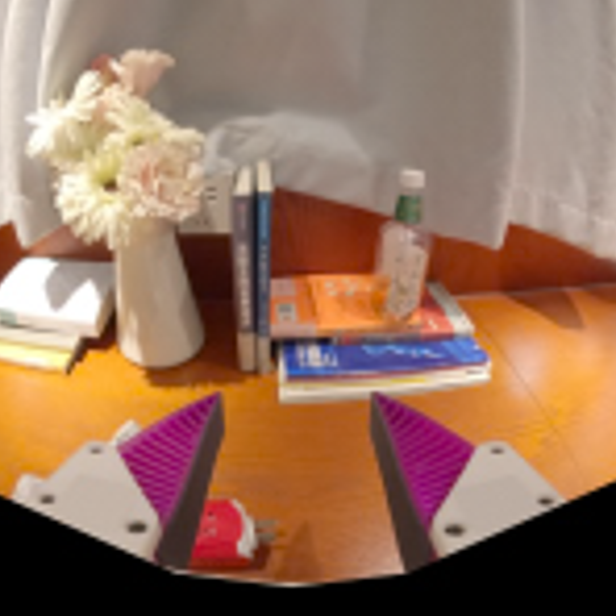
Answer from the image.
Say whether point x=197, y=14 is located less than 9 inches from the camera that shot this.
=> No.
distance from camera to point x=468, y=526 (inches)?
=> 2.7
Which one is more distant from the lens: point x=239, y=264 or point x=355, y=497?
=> point x=239, y=264
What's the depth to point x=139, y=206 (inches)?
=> 11.6
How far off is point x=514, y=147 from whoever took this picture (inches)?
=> 14.6
